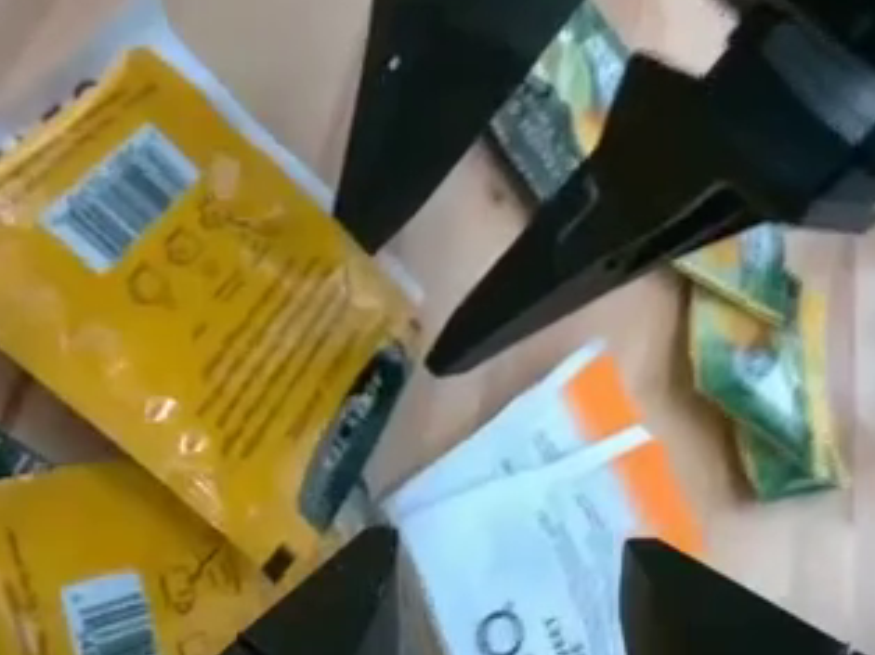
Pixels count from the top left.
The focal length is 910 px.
In the camera view, which way is the green sachet seen at (734, 266) from the yellow sachet seen at (135, 252): left or right?

right

If the fingers spread to 50 millimetres, is the yellow sachet seen at (135, 252) narrow enough for them?

no

For the green sachet seen at (734, 266) to reach the yellow sachet seen at (135, 252), which depth direction relative to the camera is needed: farther or closer?

closer

